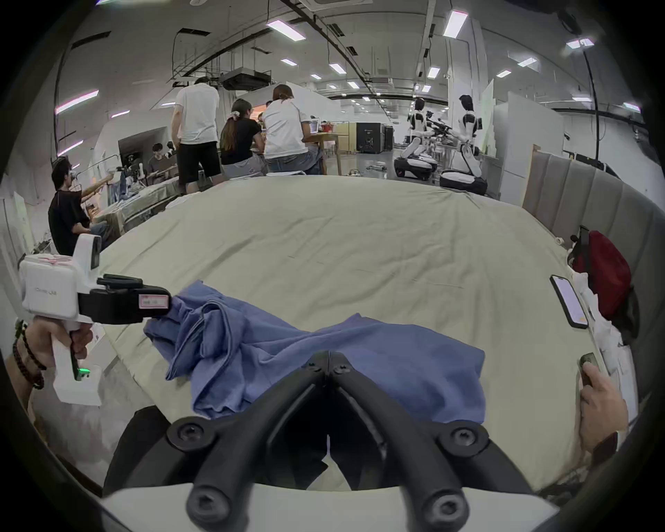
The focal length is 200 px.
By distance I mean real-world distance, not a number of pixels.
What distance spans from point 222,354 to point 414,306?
25.7 centimetres

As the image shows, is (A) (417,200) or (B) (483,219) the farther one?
(A) (417,200)

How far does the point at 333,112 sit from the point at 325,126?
241.72 inches

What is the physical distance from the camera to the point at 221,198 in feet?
2.697

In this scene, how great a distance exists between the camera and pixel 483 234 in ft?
1.488

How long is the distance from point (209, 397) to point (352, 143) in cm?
814.6

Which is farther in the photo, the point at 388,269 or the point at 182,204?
the point at 182,204

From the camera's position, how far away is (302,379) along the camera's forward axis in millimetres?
75

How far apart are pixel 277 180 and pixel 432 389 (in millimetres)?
1148

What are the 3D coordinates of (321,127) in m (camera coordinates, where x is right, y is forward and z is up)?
(-0.114, 1.706, 1.435)

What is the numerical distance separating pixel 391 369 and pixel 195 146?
7.013ft

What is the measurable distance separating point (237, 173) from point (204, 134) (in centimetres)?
56.8

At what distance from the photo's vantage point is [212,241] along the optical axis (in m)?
0.460

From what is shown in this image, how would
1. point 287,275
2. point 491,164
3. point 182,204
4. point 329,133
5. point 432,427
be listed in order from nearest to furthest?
point 432,427
point 287,275
point 182,204
point 329,133
point 491,164

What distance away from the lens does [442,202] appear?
664 millimetres

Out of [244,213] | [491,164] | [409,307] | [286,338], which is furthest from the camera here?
[491,164]

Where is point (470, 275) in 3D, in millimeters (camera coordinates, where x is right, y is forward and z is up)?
(264, 317, -18)

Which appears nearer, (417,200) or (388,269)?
(388,269)

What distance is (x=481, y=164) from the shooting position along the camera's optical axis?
7.896 feet

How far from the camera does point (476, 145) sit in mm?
1929

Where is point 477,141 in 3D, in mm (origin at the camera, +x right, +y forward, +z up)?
(2095, 1958, 1809)

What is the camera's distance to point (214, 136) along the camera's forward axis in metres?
1.428

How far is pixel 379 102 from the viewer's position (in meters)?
5.387
